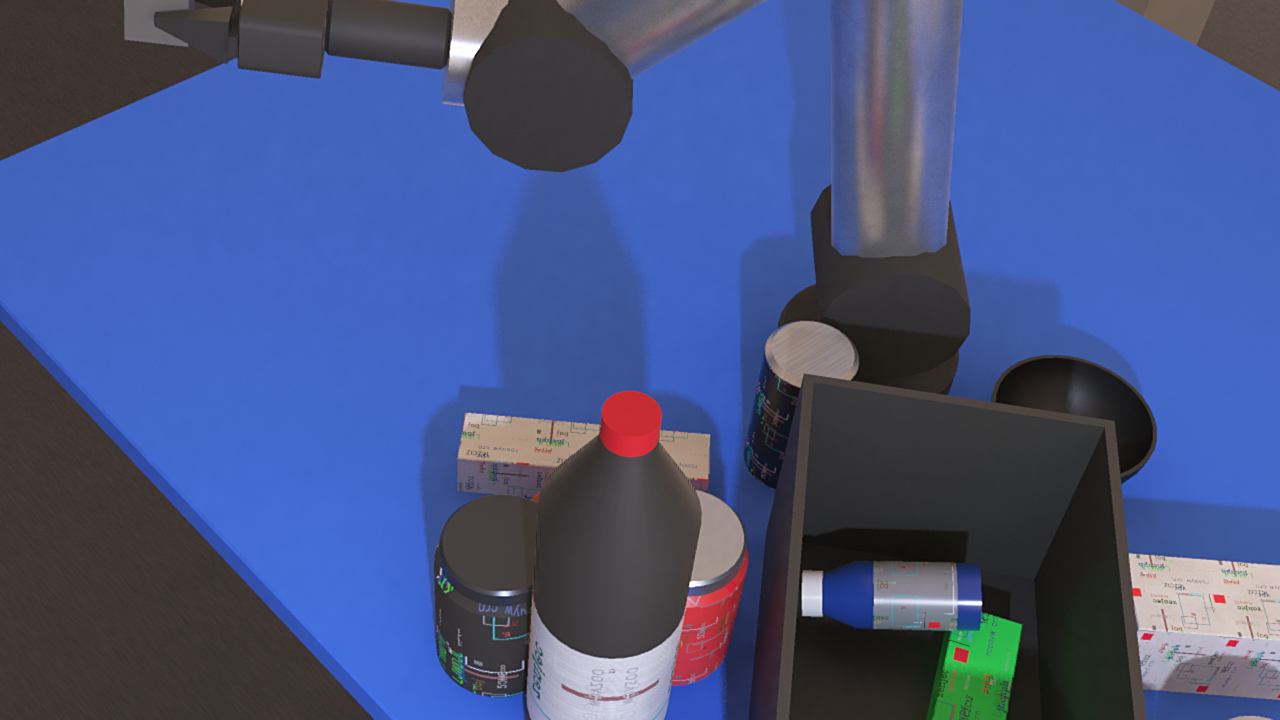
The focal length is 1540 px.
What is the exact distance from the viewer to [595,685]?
2.861 ft

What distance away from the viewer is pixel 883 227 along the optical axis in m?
1.071

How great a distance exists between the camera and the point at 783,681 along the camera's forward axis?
2.734ft

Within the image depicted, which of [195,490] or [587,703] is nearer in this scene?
[587,703]

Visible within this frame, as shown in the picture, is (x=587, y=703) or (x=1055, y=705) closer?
(x=587, y=703)

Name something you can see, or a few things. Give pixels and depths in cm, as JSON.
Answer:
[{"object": "jar", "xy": [486, 594], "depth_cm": 92.0}]

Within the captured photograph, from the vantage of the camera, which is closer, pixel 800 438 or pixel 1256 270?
pixel 800 438

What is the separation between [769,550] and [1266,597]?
329mm

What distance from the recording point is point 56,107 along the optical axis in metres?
2.730

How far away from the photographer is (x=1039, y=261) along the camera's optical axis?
52.75 inches

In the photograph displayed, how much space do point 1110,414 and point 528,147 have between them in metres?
0.503

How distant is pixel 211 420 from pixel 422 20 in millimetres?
347

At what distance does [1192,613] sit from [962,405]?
20.9cm

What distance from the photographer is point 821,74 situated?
4.920 ft

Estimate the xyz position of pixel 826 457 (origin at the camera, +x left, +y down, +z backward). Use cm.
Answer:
(-12.5, 6.6, -103.7)

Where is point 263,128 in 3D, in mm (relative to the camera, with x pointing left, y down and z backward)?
(335, -206, -1374)

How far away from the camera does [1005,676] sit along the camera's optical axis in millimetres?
1000

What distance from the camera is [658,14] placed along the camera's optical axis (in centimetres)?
96.1
